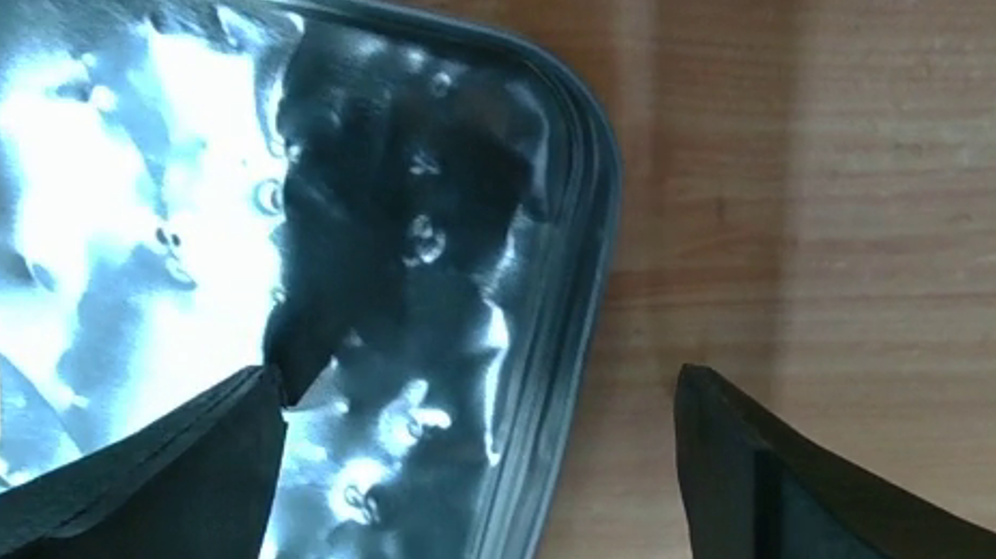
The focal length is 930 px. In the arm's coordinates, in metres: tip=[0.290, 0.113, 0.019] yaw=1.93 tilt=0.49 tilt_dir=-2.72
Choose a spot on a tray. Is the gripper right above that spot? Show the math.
Tray: at (44, 168)
Spot straight below the gripper: (477, 384)
Error right in the picture ≈ -0.064 m
Error up in the picture ≈ 0.036 m
Picture right, in the arm's axes = (cos(yaw), sin(yaw)) = (cos(1.93), sin(1.93)) = (-0.352, 0.936)
Picture up, in the arm's axes = (-sin(yaw), cos(yaw)) = (-0.936, -0.352)
Move = error right × picture right + error up × picture up = -0.064 × (-0.352, 0.936) + 0.036 × (-0.936, -0.352) = (-0.011, -0.073) m
Target = tip + move = (0.290, 0.113) + (-0.011, -0.073) = (0.279, 0.040) m
Length of the move = √((-0.011)² + (-0.073)²) = 0.074 m
Lined up (within 0.02 m)? 0.074 ≥ 0.02, so no
